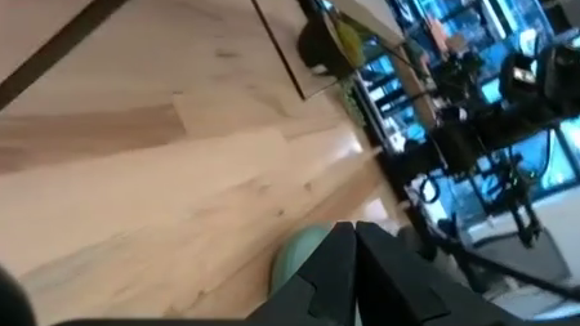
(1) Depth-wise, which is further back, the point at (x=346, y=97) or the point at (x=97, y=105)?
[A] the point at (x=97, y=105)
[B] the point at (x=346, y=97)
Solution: [B]
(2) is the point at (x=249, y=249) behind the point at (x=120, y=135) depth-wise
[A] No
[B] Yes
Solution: [B]
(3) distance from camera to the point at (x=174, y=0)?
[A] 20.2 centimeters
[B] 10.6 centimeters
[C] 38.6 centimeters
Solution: [C]
